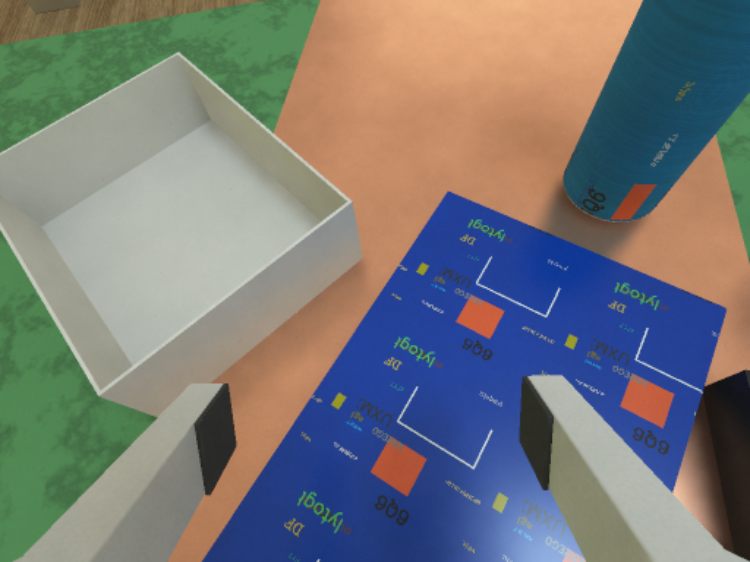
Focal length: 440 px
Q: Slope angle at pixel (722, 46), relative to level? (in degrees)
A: 90
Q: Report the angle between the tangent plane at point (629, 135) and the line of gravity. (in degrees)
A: 0
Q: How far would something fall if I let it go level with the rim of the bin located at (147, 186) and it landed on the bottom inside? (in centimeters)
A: 5.0
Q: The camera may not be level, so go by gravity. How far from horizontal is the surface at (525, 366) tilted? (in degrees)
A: 0
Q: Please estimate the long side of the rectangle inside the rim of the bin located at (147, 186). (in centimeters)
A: 15.7
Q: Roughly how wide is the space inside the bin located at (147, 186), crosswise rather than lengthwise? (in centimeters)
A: 12.7
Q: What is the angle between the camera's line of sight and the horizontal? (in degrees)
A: 62
